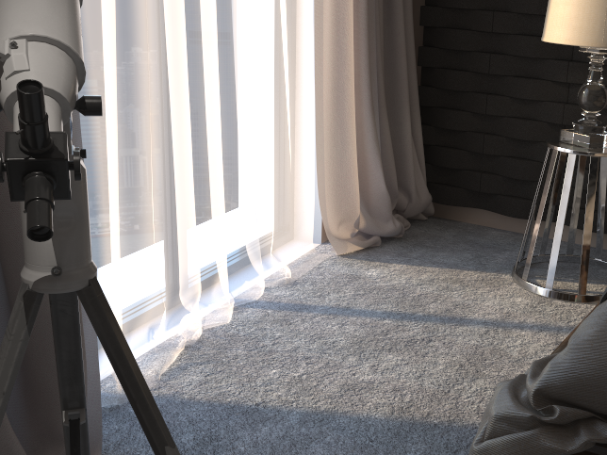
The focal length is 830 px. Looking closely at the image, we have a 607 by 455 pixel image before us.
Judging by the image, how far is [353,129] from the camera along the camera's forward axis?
366cm

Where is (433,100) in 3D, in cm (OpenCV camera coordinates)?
(66, -65, 422)

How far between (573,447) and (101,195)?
1.41 metres

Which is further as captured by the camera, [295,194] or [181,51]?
[295,194]

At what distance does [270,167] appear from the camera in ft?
10.6

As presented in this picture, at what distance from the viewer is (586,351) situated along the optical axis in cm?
176

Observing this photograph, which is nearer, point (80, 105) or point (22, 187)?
point (22, 187)

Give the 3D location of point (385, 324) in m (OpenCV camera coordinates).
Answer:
(0.30, 0.35, 3.01)

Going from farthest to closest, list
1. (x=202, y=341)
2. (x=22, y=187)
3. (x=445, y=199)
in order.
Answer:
(x=445, y=199) > (x=202, y=341) > (x=22, y=187)

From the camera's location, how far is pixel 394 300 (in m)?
3.24

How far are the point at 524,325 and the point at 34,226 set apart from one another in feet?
8.05

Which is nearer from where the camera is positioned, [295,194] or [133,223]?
[133,223]

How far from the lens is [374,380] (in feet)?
8.50

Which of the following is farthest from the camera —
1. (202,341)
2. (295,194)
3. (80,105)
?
(295,194)

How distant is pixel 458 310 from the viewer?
3.15 metres

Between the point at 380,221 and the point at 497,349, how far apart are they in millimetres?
1246

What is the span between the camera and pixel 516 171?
13.2 feet

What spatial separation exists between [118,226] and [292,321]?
836 millimetres

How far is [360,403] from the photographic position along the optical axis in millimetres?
2444

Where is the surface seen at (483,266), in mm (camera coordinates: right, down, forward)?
(802, 174, 3655)

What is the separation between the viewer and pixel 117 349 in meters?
1.29

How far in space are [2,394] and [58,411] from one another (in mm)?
749

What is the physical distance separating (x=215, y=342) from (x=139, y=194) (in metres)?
0.60
